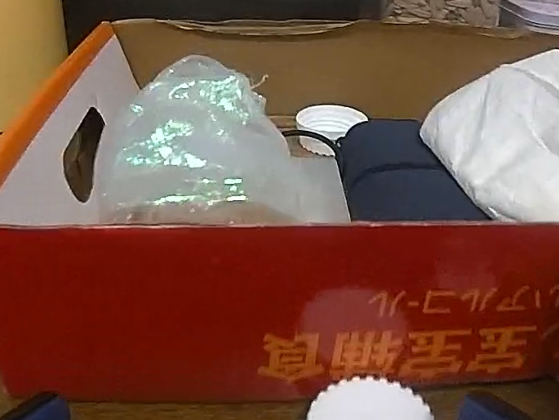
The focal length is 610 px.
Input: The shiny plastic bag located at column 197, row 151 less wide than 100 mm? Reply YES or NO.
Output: YES.
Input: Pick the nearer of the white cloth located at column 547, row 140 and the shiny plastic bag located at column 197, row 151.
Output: The shiny plastic bag.
